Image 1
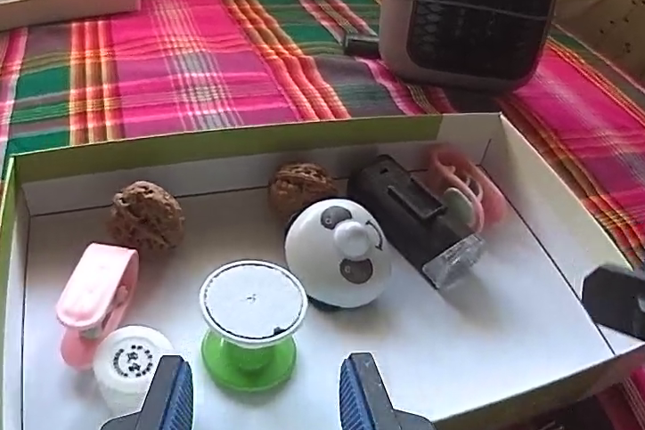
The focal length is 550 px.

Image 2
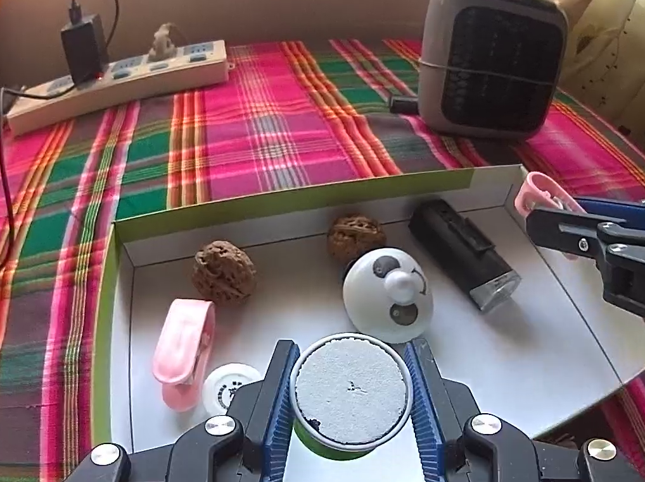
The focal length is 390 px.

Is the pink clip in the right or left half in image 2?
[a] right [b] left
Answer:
[a]
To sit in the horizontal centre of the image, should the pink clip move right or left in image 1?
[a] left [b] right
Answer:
[b]
